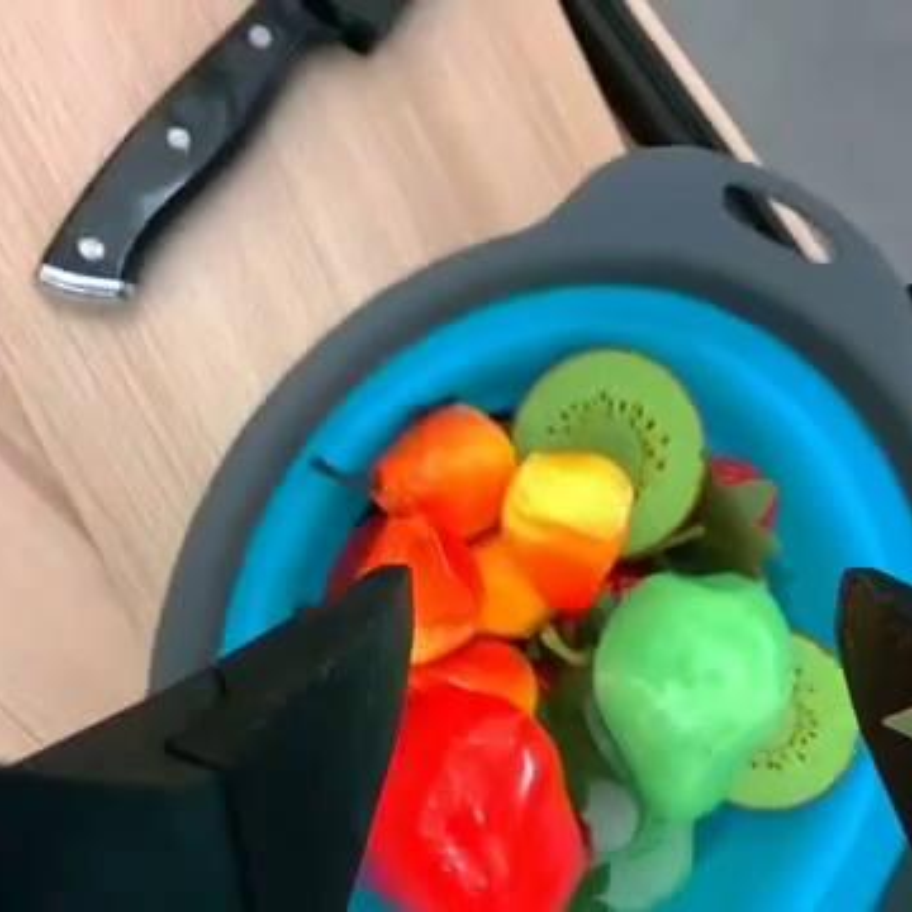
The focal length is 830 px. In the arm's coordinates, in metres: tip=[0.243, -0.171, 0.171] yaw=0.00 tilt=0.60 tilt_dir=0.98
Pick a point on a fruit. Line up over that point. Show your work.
Fruit: pixel (566, 525)
Spot straight below the gripper: (480, 586)
Gap right in the image ≈ 0.016 m
Gap up in the image ≈ 0.013 m
Image right, in the arm's axes = (cos(yaw), sin(yaw)) = (cos(0.00), sin(0.00)) = (1.000, 0.000)
Image up, in the arm's axes = (-sin(yaw), cos(yaw)) = (0.000, 1.000)
Move = gap right · image right + gap up · image up = 0.016 · (1.000, 0.000) + 0.013 · (0.000, 1.000) = (0.016, 0.013) m
New position = tip + move = (0.243, -0.171) + (0.016, 0.013) = (0.259, -0.158) m
Distance to move = √(0.016² + 0.013²) = 0.021 m
Lined up to begin with (within 0.02 m)? 0.021 ≥ 0.02, so no
